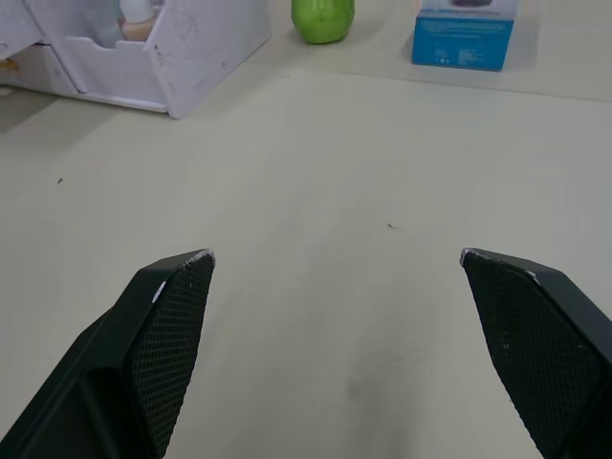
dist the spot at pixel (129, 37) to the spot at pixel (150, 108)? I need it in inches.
around 2 inches
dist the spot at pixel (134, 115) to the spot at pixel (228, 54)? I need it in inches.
around 4 inches
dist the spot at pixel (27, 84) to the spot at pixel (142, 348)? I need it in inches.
around 18 inches
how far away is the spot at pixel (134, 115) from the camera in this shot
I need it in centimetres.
around 36 centimetres
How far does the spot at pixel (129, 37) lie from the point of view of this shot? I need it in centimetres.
around 32 centimetres
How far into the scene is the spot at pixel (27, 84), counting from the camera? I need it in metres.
around 0.39 metres
